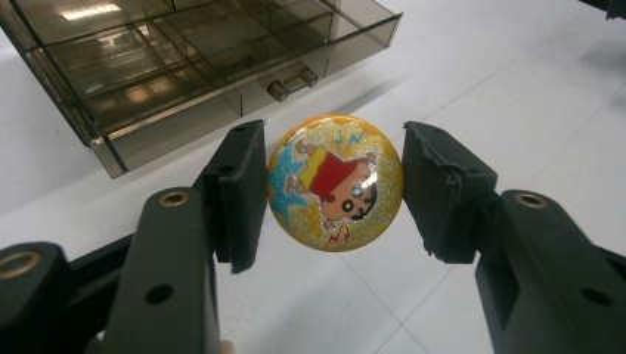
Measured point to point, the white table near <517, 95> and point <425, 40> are 0.110m apart.
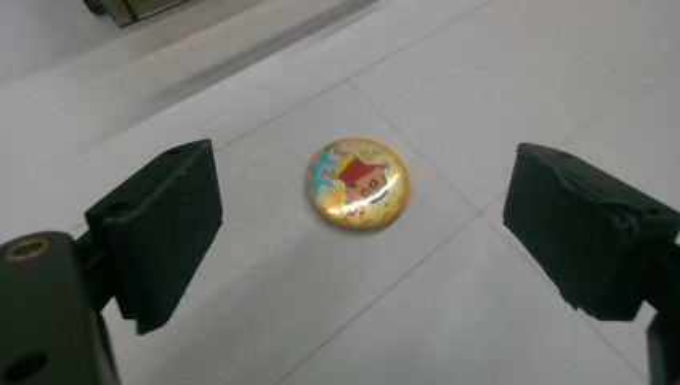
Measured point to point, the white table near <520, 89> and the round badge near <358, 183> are 0.107m apart.
